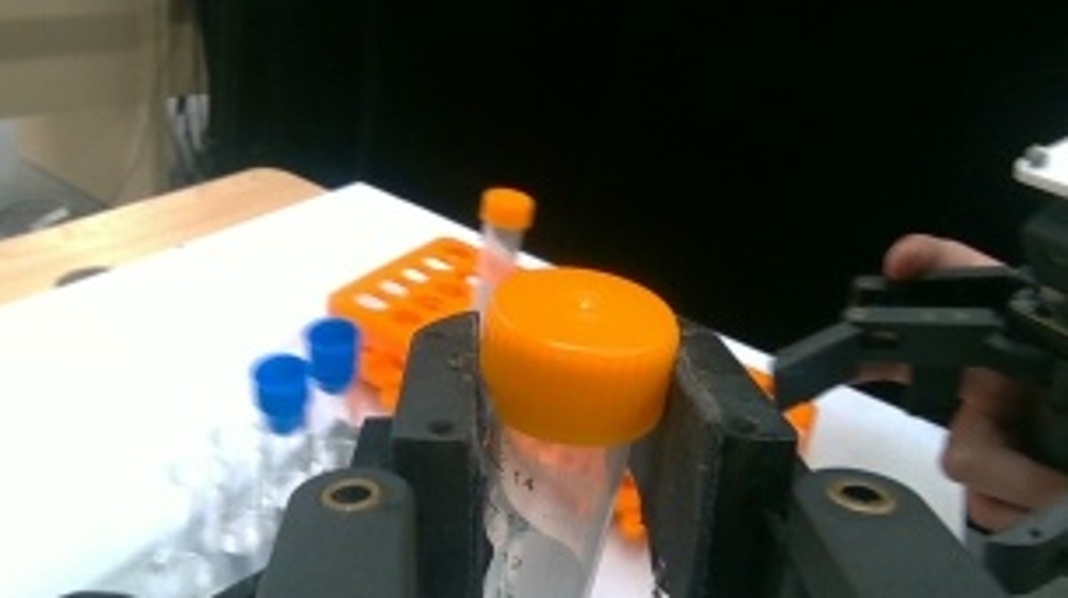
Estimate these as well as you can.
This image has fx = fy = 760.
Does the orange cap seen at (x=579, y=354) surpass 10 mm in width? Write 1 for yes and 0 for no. 1
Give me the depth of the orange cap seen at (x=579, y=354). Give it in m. Close to 0.086 m.
